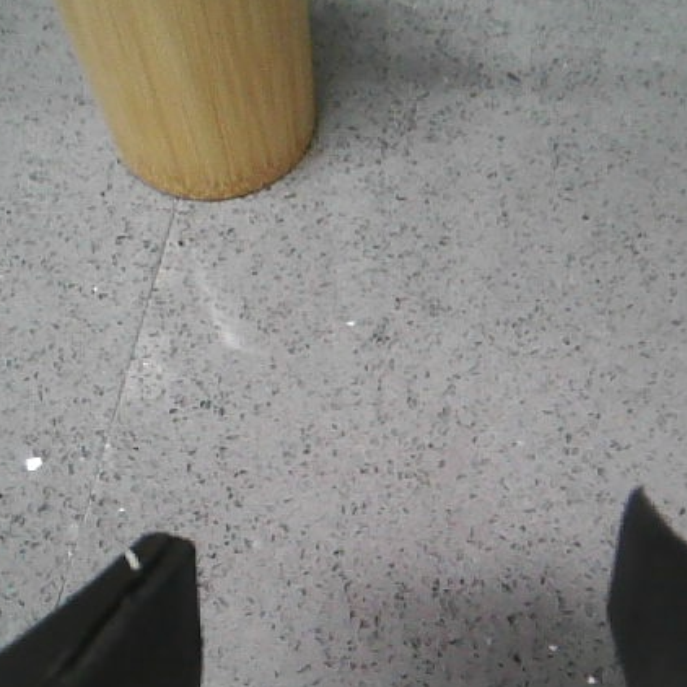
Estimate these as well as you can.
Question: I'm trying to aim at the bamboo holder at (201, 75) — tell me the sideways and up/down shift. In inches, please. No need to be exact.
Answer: left by 2 inches; up by 3 inches

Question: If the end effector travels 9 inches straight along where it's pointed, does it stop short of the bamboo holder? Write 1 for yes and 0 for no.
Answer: 0

